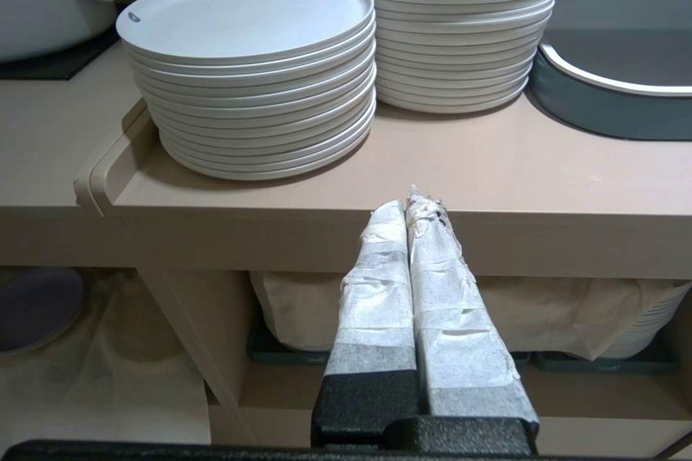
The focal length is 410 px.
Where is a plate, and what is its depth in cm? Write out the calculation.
Pixel: (194, 32)
Opposite edges: (118, 32), (357, 32)
Size in the image = 357 - 118 = 239 px
Real size ≈ 19.7 cm
Distance from the camera = focal length × real size / size in the image = 410 × 19.7 / 239 = 33.8 cm
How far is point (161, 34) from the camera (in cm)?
33.7
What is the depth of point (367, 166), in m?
0.411
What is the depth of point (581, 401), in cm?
70.6
